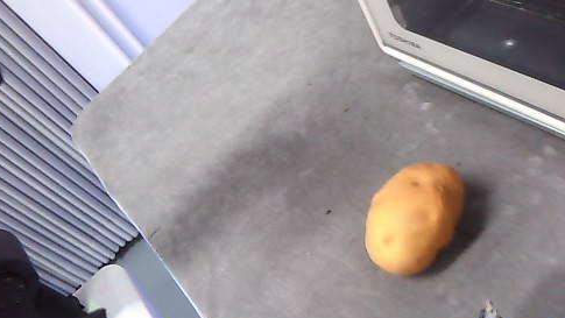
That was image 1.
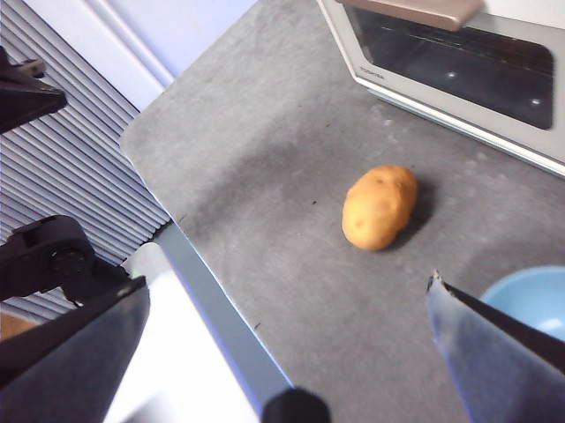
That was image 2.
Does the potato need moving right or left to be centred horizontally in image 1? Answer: Left.
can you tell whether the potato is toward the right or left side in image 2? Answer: Right.
